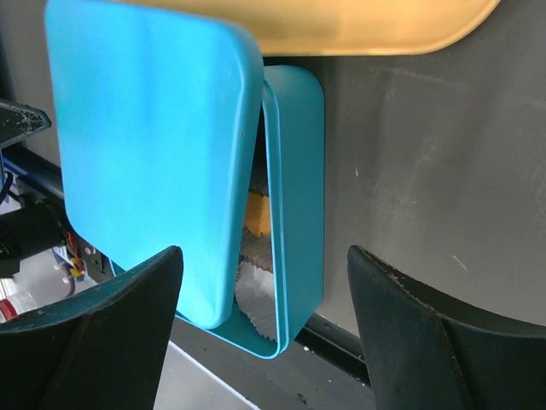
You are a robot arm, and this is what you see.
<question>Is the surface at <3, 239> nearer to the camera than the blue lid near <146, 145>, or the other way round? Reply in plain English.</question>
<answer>The nearer one is the blue lid near <146, 145>.</answer>
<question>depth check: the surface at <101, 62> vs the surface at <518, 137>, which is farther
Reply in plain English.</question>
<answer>the surface at <101, 62></answer>
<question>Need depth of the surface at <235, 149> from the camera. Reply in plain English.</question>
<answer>The surface at <235, 149> sits about 15.8 centimetres away.</answer>
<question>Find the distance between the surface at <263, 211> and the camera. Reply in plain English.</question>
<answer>It's roughly 22.8 centimetres from the lens.</answer>
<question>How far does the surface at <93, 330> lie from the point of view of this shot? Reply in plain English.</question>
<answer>Maybe 7.3 centimetres.</answer>
